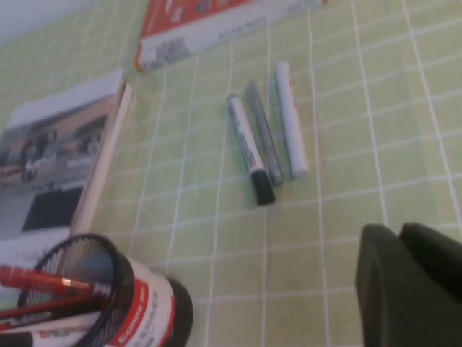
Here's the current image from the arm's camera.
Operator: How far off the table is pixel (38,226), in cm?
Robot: 2.9 centimeters
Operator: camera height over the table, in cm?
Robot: 30.1 centimeters
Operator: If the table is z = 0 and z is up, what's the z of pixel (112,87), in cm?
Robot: 2.9 centimeters
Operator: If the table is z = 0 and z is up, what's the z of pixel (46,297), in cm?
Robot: 8.7 centimeters
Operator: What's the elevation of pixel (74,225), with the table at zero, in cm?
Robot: 2.5 centimeters
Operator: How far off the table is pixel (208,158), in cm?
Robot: 0.0 centimeters
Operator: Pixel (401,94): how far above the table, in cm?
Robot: 0.0 centimeters
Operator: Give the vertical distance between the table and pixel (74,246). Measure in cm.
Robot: 8.9 centimeters
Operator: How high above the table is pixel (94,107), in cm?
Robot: 2.9 centimeters
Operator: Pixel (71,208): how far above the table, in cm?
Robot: 3.0 centimeters
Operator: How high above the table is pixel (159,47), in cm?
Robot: 1.7 centimeters
